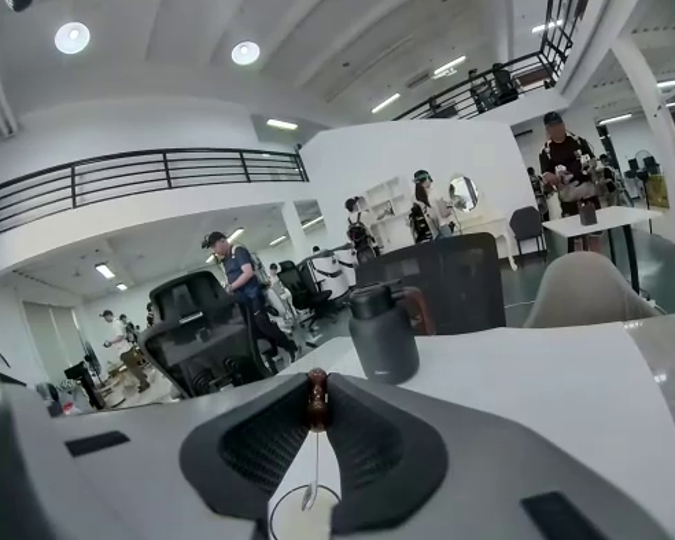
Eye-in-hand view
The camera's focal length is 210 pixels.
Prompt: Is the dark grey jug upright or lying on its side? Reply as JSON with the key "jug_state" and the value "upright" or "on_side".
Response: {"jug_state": "upright"}

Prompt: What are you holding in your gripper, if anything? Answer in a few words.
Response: a spoon with a brown handle

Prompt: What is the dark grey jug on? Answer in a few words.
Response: the white table

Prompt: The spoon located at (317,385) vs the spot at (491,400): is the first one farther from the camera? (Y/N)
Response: N

